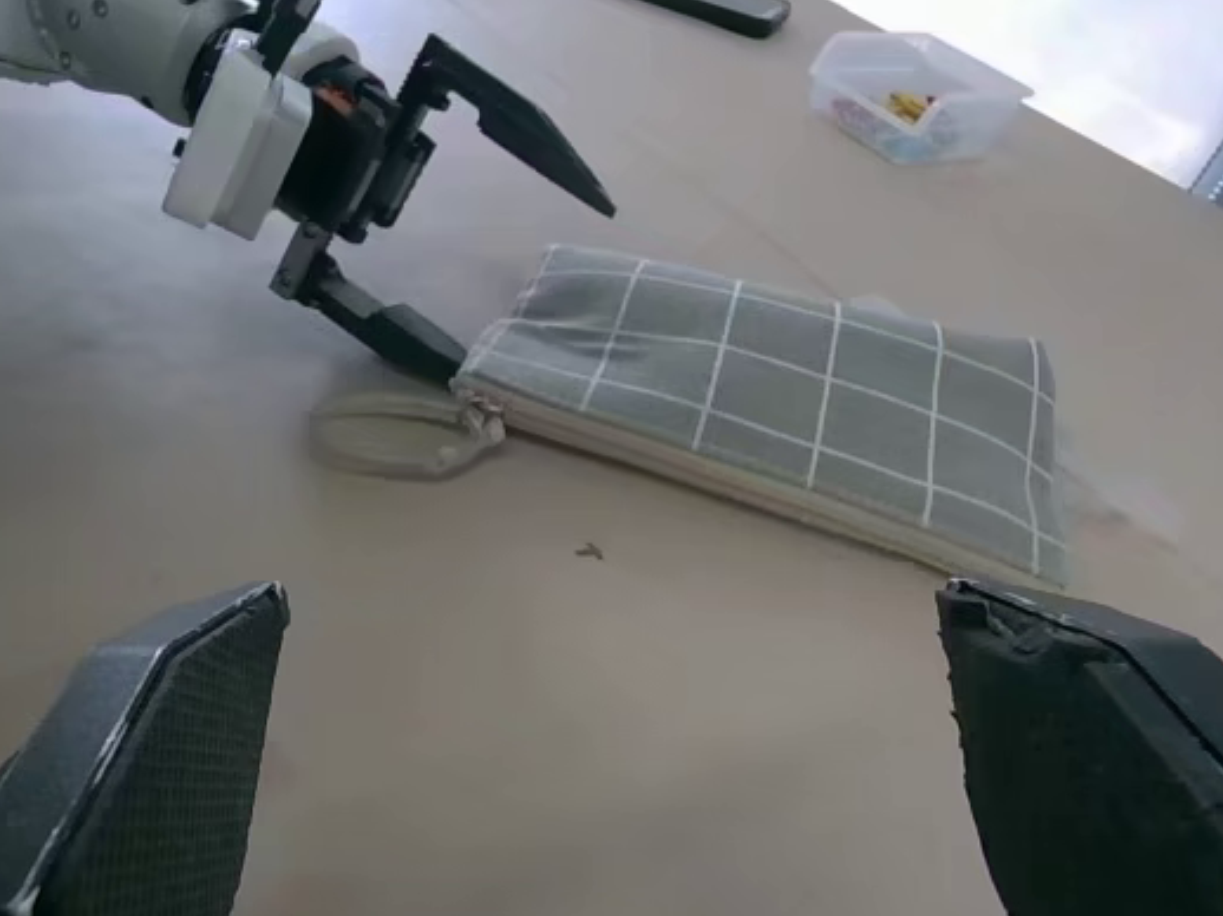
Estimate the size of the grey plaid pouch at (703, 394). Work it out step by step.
Real span ≈ 21.6 cm
Opposite edges: (476, 346), (1053, 469)
Span in pixels = √((1053 − 476)² + (469 − 346)²) = 590 px
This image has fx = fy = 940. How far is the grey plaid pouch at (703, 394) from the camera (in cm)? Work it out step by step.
Distance from the camera = focal length × real span ÷ span in pixels = 940 × 21.6 ÷ 590 = 34.4 cm
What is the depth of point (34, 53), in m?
0.315
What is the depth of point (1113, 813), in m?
0.068
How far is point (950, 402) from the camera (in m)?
0.343
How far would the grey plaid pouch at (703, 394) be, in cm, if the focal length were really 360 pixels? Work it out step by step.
Distance from the camera = focal length × real span ÷ span in pixels = 360 × 21.6 ÷ 590 = 13.2 cm
